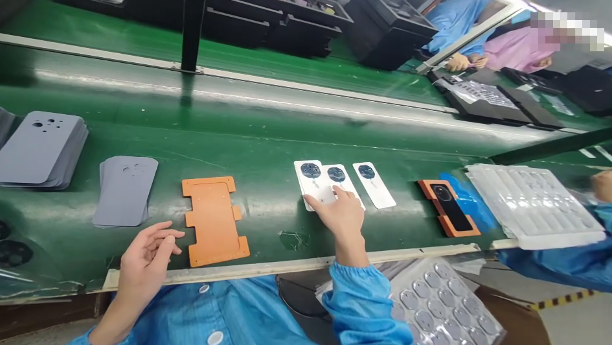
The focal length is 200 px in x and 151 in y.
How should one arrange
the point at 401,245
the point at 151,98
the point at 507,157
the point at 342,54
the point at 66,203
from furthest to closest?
the point at 507,157 → the point at 342,54 → the point at 401,245 → the point at 151,98 → the point at 66,203

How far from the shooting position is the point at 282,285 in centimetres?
110.9

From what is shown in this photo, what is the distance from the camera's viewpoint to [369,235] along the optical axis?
0.581 meters

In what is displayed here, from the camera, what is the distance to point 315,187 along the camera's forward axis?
1.788ft

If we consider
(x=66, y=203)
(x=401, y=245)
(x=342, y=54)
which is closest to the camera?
(x=66, y=203)

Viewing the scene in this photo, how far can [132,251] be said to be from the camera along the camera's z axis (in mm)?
237

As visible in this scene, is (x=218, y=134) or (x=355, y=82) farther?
(x=355, y=82)

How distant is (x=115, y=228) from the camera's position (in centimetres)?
27.2

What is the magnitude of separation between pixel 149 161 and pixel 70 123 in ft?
0.513

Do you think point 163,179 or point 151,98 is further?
point 151,98

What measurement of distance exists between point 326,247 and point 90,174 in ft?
1.726

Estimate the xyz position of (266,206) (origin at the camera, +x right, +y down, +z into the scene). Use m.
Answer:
(-0.087, 0.102, 0.453)

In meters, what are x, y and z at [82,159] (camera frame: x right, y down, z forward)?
(-0.421, -0.027, 0.275)

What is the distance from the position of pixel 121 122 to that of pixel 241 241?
0.437m

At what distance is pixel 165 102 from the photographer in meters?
0.416

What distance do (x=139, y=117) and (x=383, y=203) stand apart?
2.306 feet

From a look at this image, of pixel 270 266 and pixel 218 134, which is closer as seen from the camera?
pixel 270 266

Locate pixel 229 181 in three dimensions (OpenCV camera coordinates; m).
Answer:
(-0.158, 0.026, 0.401)

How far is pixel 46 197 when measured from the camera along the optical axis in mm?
232

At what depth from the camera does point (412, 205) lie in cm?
72.9

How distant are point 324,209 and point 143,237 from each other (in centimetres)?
34.2

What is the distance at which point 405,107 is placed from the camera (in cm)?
107.5

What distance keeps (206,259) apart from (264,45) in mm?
971
